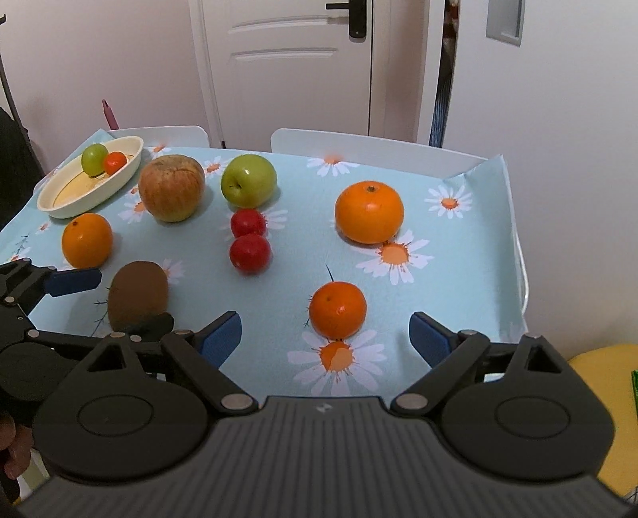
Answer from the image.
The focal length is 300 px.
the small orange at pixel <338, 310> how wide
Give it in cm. That'd be about 3.5 cm.
